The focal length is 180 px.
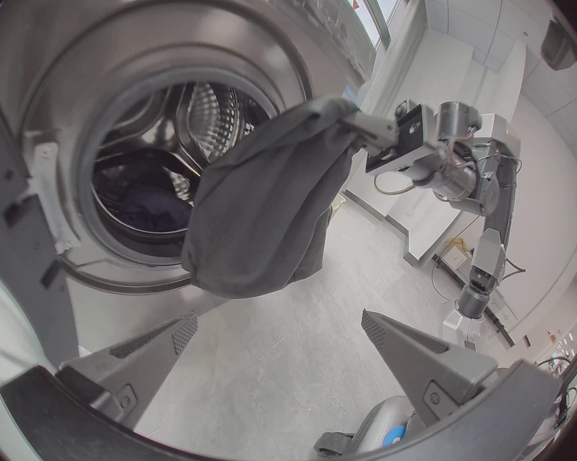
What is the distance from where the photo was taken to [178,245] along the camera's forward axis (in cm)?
32.8

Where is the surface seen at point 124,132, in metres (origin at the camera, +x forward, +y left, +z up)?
(0.269, 0.372, 0.226)

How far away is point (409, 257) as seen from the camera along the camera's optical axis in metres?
1.691

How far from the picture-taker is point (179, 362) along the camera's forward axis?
0.376 meters

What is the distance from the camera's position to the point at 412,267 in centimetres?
165.5

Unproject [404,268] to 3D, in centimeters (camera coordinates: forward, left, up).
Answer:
(154.4, -113.6, -36.9)

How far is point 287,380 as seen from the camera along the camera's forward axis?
18.25 inches

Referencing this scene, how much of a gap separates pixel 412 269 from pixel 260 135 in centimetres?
201.6

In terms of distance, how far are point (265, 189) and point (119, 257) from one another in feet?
0.761

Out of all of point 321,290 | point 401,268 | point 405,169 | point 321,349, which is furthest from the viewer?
point 401,268

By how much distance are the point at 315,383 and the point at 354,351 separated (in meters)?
0.245

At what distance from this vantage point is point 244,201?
0.180 metres

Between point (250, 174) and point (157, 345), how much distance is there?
0.160 metres

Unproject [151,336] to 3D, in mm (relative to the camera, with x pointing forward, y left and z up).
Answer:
(60, 62, -50)

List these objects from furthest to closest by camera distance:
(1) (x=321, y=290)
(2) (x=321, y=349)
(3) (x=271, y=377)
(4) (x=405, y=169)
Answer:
(1) (x=321, y=290)
(2) (x=321, y=349)
(3) (x=271, y=377)
(4) (x=405, y=169)

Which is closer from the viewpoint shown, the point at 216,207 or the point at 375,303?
the point at 216,207

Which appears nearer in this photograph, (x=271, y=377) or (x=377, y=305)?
(x=271, y=377)

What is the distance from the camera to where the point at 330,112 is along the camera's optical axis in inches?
5.34

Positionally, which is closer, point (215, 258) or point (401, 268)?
point (215, 258)

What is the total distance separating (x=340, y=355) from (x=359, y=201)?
229.1cm

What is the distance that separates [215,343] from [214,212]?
49.4 cm

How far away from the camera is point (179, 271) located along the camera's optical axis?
0.992 ft

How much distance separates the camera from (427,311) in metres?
1.118
